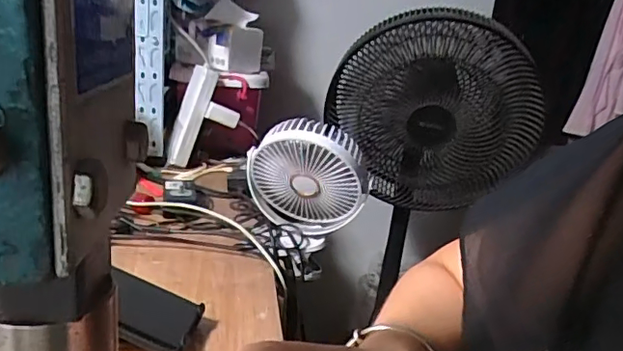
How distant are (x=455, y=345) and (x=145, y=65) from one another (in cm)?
76.6

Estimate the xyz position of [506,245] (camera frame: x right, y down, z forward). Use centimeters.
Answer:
(11.0, 3.9, 30.3)

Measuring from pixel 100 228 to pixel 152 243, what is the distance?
555mm

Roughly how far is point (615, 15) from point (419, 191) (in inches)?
28.19

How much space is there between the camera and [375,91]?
97.0 cm

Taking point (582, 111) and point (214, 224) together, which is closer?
point (214, 224)

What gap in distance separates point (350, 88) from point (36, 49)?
0.969 meters

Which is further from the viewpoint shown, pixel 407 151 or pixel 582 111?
pixel 582 111

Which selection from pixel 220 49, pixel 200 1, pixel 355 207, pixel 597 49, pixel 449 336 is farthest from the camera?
pixel 597 49

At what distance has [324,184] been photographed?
67.8cm

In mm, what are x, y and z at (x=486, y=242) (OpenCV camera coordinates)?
(104, 40, 319)

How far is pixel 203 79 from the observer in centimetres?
95.2

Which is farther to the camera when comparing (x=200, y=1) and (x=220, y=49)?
(x=200, y=1)

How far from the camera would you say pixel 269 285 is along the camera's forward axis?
606 mm

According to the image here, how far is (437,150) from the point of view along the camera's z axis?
1090mm

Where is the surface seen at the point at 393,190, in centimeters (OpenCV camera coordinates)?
(17.1, 3.1, 111.6)

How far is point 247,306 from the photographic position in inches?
21.98

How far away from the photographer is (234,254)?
66.2 centimetres

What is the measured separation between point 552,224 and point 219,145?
0.783m

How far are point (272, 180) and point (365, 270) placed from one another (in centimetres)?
83.2

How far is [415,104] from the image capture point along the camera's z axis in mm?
977

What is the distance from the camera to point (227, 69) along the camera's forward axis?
1.042m

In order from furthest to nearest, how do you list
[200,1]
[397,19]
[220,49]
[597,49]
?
1. [597,49]
2. [200,1]
3. [220,49]
4. [397,19]
